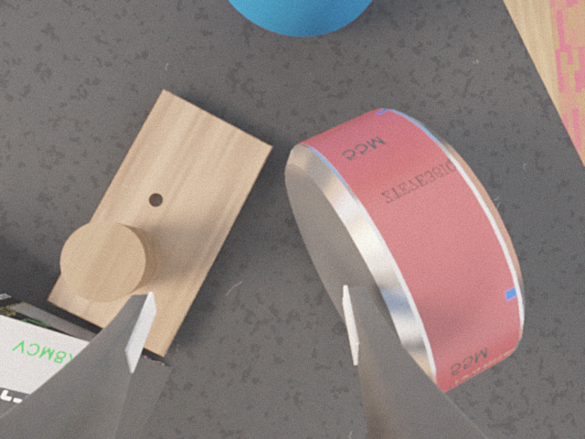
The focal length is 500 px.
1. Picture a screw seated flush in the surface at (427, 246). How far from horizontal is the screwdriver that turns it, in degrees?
approximately 82 degrees
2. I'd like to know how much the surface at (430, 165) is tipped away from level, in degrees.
approximately 30 degrees
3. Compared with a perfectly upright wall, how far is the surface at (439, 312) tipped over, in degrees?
approximately 76 degrees
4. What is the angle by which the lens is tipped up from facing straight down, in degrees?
approximately 9 degrees
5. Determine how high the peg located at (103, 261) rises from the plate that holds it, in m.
approximately 0.040 metres
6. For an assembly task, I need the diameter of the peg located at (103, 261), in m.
approximately 0.022 metres
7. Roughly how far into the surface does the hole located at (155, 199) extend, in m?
approximately 0.007 metres
